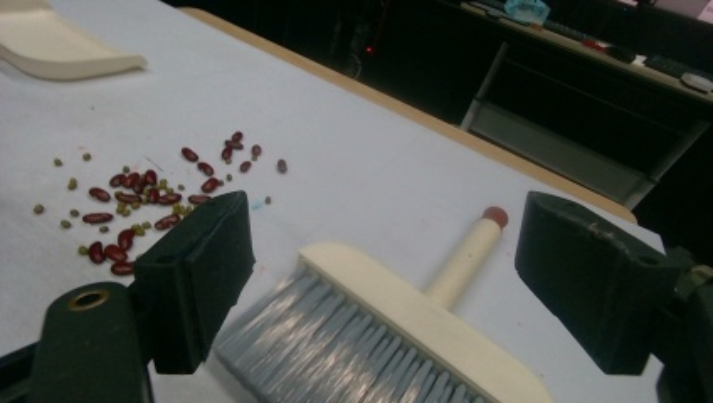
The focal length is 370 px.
### Is the surface at (443, 125) farther from the camera than the surface at (318, 257), or is it the other way around?
the surface at (443, 125)

### Is the surface at (591, 257) farther from the camera than the surface at (653, 44), or is it the other way around?
the surface at (653, 44)

### Is the surface at (660, 343) farther from the camera than the surface at (296, 266), or is it the other way around?
the surface at (296, 266)

### From the camera, how far is the surface at (649, 279)?
~6.4 cm

### Distance between the surface at (318, 257) and the surface at (296, 266) please
~1.8 cm

### Roughly how far is the surface at (649, 279) from the surface at (591, 257) in the actual scene?
~1.1 cm

